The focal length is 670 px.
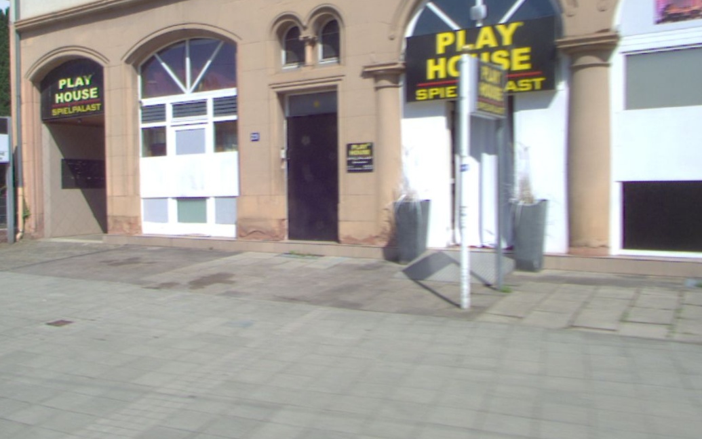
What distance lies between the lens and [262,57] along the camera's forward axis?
1183cm

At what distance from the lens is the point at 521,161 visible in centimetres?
977

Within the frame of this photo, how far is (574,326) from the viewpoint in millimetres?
6620

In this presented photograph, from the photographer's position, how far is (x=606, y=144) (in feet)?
30.4

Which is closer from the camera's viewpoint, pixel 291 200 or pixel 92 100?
pixel 291 200

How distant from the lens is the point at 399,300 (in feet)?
25.3

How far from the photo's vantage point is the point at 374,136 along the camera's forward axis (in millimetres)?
10778

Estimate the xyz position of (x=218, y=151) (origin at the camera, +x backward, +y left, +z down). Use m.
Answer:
(-11.95, 2.44, -1.19)

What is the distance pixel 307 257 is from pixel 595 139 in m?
4.50

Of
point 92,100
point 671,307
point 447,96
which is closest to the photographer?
point 671,307

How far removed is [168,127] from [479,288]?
7362mm

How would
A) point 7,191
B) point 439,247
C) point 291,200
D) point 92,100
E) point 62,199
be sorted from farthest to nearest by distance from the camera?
1. point 62,199
2. point 7,191
3. point 92,100
4. point 291,200
5. point 439,247

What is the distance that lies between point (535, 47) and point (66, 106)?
10.2 m

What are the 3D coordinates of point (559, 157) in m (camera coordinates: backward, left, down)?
(-9.45, -2.76, -0.81)

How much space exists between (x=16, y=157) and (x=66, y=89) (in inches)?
86.9

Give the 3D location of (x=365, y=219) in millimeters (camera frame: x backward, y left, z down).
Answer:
(-10059, -191, 2)

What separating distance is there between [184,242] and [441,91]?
644 cm

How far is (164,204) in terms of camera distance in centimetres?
1313

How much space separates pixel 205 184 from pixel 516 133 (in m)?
5.82

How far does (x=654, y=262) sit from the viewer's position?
29.0 ft

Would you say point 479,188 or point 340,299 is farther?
point 479,188

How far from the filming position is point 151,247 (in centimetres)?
1240

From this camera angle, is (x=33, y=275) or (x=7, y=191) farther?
(x=7, y=191)
